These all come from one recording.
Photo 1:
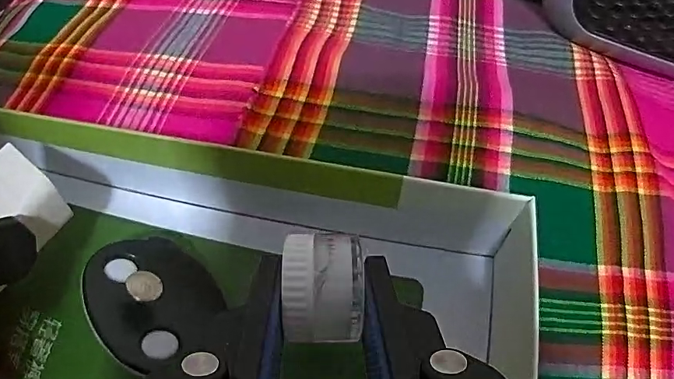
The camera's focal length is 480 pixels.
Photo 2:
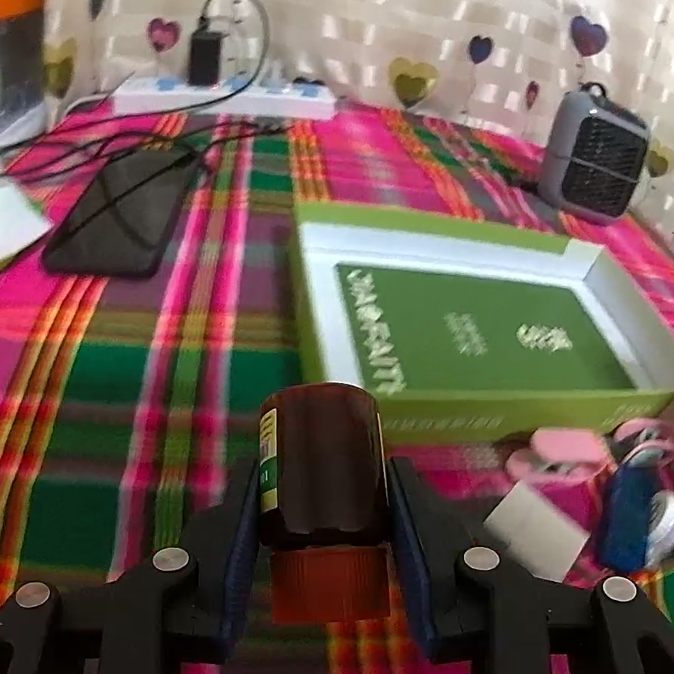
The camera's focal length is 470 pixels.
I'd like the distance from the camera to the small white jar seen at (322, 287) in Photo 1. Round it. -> 10 cm
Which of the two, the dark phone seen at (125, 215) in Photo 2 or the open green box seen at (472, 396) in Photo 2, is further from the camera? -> The dark phone
